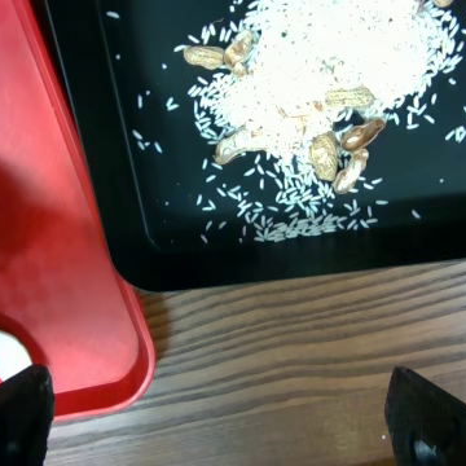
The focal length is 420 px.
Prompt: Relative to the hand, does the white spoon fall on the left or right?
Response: Left

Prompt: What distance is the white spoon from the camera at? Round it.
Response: 29cm

